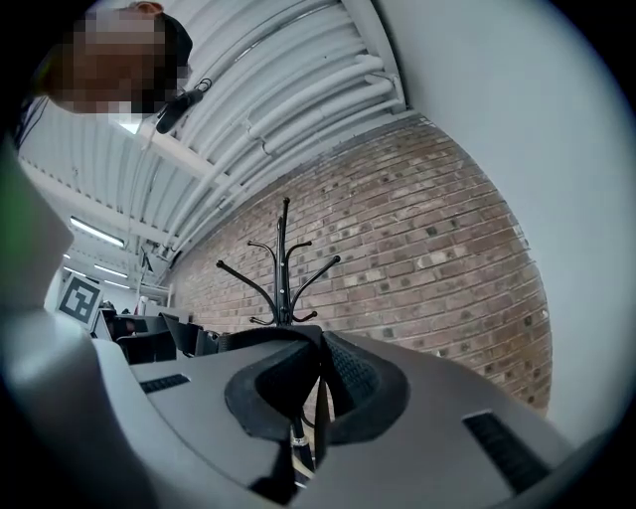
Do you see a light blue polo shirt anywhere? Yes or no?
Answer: no
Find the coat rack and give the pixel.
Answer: (282, 267)
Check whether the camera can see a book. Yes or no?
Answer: no
